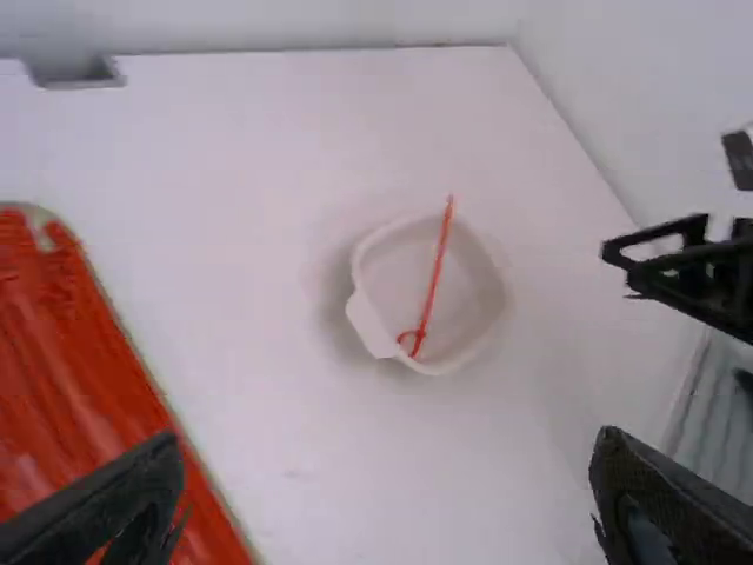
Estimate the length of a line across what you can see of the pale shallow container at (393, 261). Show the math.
Actual size ≈ 15.0 cm
Edges: (385, 226), (463, 364)
Apparent size = √((463 - 385)² + (364 - 226)²) = 159 px
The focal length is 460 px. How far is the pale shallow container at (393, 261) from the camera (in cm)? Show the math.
Depth = focal length × actual size / apparent size = 460 × 15.0 / 159 = 43.4 cm
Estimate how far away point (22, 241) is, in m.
0.290
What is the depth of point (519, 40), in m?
0.920
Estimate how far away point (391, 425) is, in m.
0.398
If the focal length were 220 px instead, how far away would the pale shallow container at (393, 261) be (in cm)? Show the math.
Depth = focal length × actual size / apparent size = 220 × 15.0 / 159 = 20.8 cm
